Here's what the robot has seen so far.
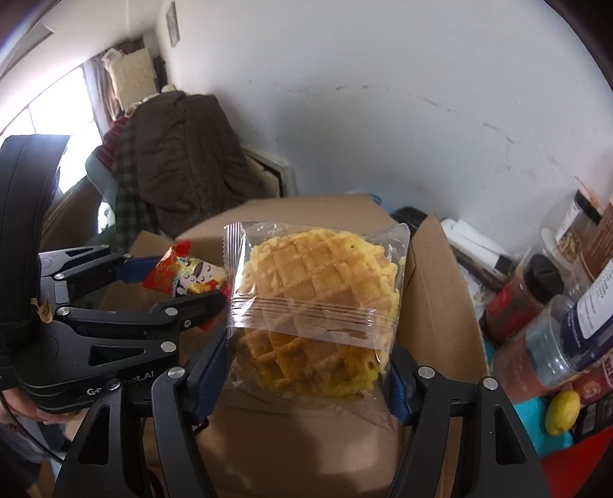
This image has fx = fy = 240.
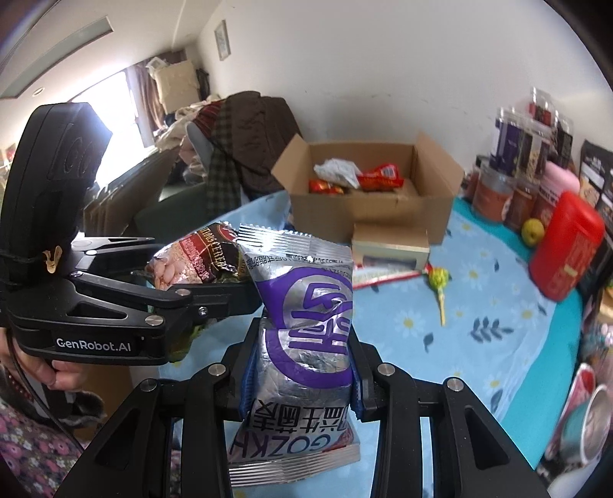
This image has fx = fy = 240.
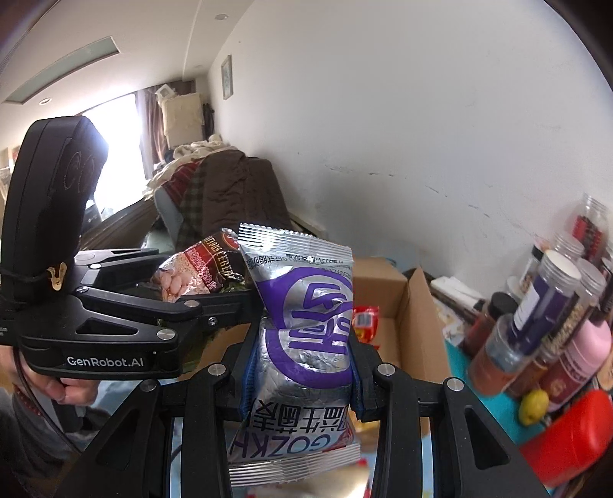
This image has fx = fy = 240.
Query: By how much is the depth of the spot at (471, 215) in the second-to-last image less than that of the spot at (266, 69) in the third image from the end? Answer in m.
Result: 0.140
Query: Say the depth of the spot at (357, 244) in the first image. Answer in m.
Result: 0.101
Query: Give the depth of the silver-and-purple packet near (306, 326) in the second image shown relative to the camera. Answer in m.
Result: 0.088
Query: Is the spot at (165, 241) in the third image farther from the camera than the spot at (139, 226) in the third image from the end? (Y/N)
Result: Y
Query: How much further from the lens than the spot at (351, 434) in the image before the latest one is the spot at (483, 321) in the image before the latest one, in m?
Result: 0.140
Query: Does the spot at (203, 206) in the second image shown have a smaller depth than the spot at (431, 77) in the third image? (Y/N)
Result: N
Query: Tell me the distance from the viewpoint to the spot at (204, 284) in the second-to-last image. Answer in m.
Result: 0.112
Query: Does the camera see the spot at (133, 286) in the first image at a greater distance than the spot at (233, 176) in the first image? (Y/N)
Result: N
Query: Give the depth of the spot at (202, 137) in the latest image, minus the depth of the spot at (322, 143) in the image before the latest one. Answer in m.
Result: 1.925
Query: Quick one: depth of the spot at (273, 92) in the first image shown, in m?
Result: 0.565
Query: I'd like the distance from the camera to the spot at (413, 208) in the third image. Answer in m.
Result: 0.523
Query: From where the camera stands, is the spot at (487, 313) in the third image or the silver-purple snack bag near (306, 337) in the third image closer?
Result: silver-purple snack bag near (306, 337) in the third image
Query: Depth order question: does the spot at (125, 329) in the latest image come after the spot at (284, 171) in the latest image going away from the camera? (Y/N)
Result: N
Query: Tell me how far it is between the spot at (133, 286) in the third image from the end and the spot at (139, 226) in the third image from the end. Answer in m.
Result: 0.503
